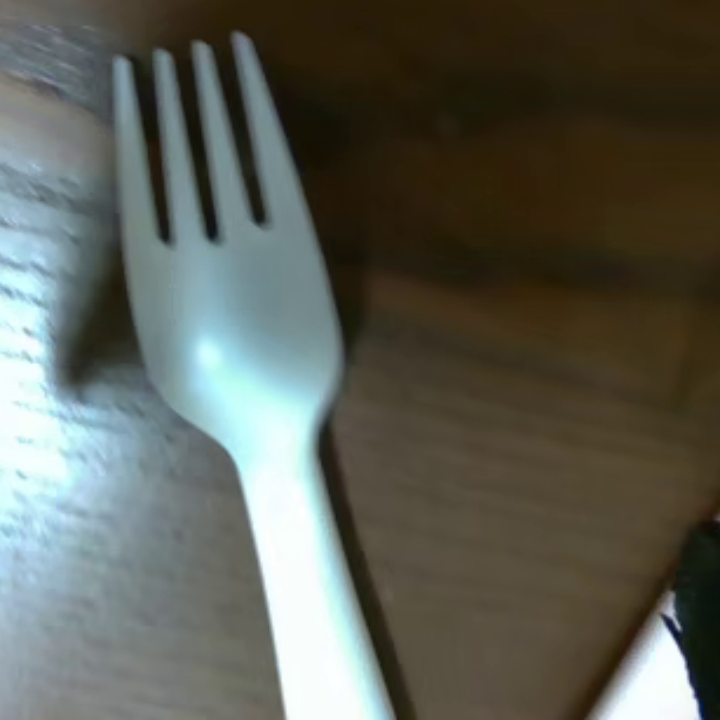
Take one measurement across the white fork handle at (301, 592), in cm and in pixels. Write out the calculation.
True size ≈ 1.4 cm
Endpoints: (267, 600), (350, 583)
Size in the image = sqrt((350 - 267)^2 + (600 - 583)^2) = 85 px
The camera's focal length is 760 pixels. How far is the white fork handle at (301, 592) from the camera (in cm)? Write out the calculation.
Depth = focal length * true size / size in the image = 760 * 1.4 / 85 = 12.5 cm
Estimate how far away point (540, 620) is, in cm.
13.2
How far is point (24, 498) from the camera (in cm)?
12.3
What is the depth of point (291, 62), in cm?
9.8
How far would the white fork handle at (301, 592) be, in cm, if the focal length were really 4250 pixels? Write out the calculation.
Depth = focal length * true size / size in the image = 4250 * 1.4 / 85 = 70.0 cm
